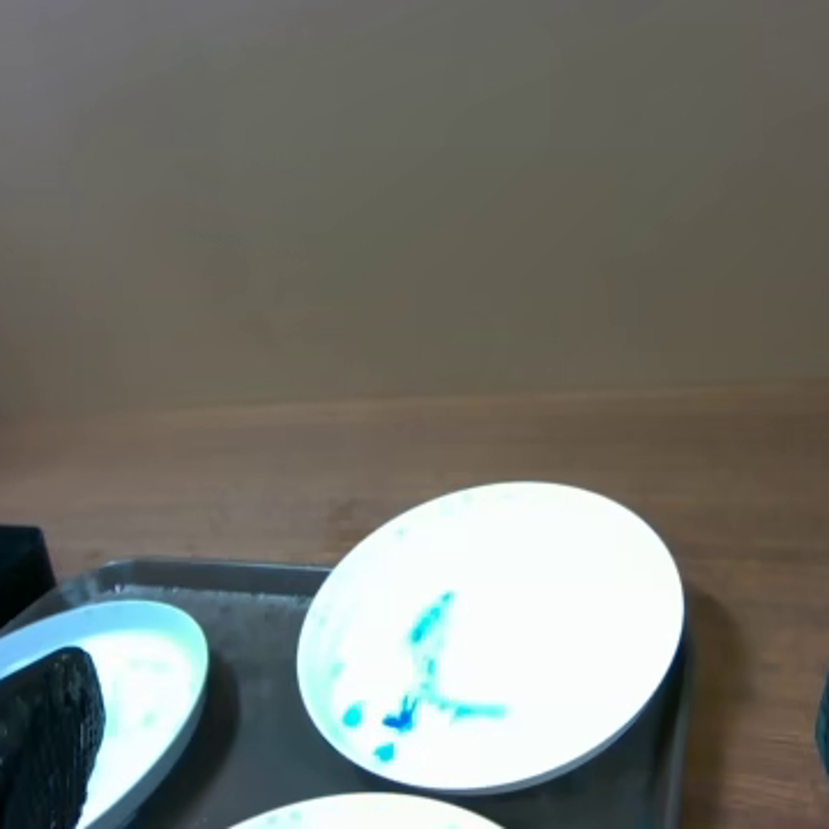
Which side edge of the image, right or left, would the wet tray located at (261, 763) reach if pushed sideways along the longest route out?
right
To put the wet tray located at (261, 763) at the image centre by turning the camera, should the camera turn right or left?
left
